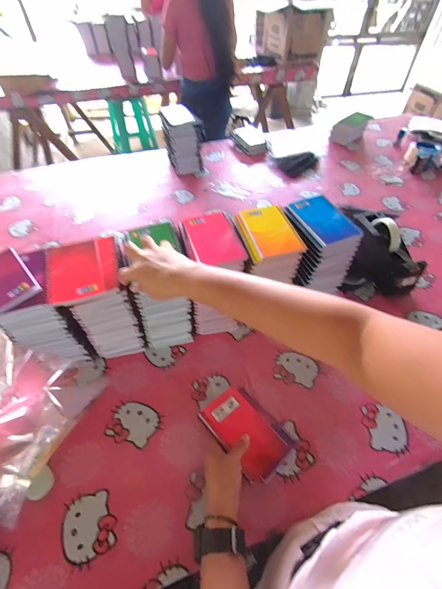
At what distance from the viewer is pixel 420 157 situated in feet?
3.177

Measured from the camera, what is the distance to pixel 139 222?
84.3 cm

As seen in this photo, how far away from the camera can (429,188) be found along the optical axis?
93.3 centimetres

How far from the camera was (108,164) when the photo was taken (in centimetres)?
107.5

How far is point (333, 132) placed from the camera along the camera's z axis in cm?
116.0

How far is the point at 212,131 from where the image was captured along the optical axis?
1759 millimetres

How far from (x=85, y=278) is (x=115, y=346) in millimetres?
162

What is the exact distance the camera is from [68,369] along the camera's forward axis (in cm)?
55.2

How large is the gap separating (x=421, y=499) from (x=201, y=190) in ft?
3.217

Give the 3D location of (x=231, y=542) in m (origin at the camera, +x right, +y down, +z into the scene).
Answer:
(0.013, 0.299, 0.337)

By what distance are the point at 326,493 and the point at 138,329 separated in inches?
16.29

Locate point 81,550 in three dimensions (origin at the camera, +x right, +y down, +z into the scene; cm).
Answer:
(-19.6, 35.9, 39.2)

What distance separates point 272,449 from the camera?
458mm

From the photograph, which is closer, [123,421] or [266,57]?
[123,421]

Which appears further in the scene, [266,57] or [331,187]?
[266,57]

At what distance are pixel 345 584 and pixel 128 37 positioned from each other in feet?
7.366

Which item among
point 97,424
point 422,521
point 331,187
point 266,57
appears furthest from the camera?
point 266,57

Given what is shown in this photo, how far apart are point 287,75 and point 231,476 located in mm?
2433

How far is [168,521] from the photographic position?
41.4cm

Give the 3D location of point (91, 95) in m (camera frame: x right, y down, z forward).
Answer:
(-0.820, -1.259, 1.765)

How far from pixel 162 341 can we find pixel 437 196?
0.966m

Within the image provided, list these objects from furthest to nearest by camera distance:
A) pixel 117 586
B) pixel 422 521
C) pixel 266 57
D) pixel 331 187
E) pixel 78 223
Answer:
pixel 266 57, pixel 331 187, pixel 78 223, pixel 117 586, pixel 422 521

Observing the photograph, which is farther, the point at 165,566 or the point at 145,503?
the point at 145,503
